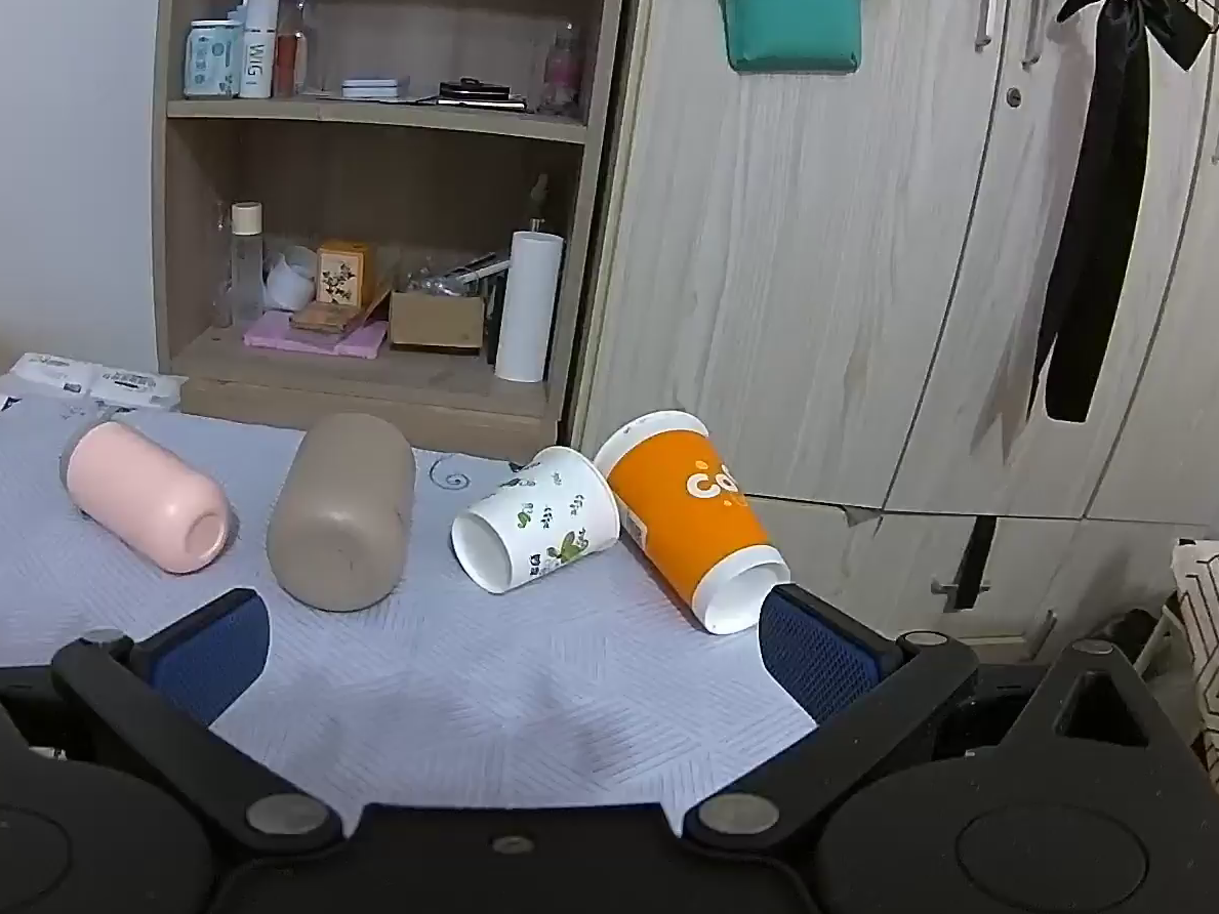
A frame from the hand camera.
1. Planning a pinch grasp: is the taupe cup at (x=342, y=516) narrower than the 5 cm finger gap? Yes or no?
no
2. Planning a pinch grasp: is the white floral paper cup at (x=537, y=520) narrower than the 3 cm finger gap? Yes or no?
no
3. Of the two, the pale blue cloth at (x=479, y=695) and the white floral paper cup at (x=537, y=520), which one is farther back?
the white floral paper cup
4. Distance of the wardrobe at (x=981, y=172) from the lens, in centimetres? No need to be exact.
65 cm
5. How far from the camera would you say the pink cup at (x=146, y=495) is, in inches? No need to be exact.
15 in
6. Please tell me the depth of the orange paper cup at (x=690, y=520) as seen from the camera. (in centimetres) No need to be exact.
43 cm
